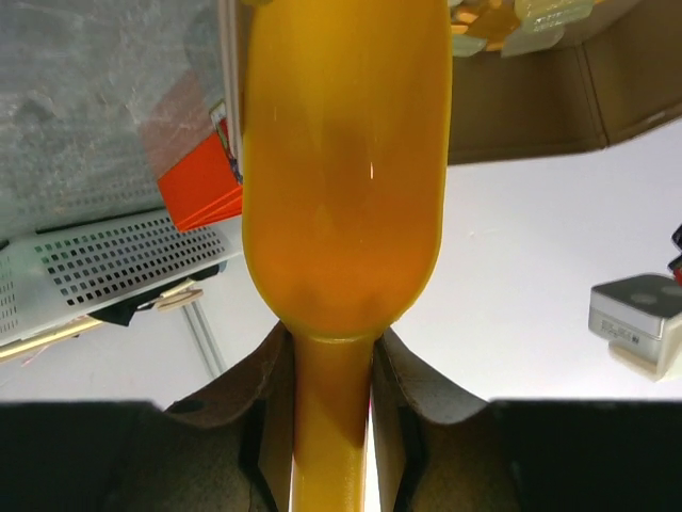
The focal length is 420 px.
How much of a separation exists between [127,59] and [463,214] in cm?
47.0

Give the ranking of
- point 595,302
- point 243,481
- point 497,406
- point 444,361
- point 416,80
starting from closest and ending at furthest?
1. point 497,406
2. point 243,481
3. point 416,80
4. point 595,302
5. point 444,361

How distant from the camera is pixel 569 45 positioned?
21.3 cm

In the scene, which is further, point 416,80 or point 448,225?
point 448,225

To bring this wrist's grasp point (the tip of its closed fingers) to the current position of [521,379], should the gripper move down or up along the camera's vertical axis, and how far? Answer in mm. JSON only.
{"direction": "down", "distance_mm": 157}

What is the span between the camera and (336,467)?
4.63 inches

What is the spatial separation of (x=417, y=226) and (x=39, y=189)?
13.60 inches

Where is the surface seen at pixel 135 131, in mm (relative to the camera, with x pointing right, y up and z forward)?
(-141, 87, 286)

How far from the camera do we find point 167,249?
573 mm

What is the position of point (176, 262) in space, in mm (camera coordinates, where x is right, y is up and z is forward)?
(-223, -8, 569)

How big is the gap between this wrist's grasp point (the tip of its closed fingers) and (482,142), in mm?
120

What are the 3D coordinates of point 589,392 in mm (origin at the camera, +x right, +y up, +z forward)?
(342, -184, 562)

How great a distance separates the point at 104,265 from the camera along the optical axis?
496 mm

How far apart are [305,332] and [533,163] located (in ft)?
1.65

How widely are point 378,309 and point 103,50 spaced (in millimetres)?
170

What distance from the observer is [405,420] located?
2.62 inches

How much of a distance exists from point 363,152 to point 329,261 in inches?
1.07

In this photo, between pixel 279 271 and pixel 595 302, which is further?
pixel 595 302

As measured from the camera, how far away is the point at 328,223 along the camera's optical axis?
10.0 centimetres

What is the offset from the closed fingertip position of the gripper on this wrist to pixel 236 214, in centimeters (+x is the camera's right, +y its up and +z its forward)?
(-12.9, 7.4, 37.8)

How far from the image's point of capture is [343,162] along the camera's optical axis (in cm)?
9.6

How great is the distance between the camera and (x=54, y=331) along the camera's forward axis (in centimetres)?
50.9

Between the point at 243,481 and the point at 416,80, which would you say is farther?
the point at 416,80

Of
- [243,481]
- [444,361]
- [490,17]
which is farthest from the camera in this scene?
[444,361]

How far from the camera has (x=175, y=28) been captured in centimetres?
18.3

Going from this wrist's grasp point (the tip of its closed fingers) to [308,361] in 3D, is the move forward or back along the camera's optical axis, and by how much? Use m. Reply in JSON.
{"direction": "back", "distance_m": 0.038}

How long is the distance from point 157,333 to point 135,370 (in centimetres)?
8.0
